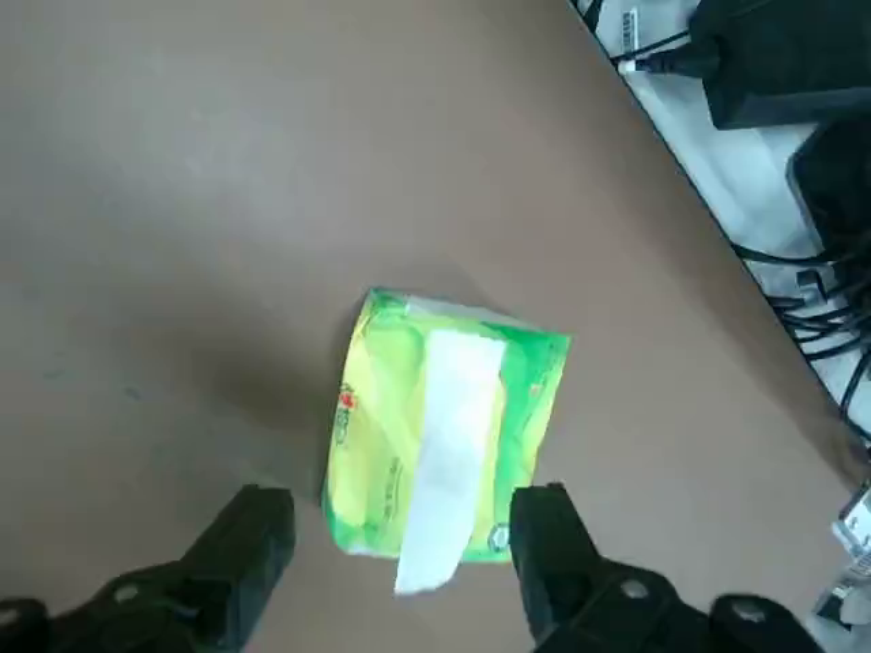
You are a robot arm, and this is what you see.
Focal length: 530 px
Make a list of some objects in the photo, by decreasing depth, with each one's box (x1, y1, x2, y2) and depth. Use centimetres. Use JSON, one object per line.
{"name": "black power adapter", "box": [634, 0, 871, 129], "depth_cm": 30.4}
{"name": "green tissue packet", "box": [323, 290, 570, 562], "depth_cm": 25.6}

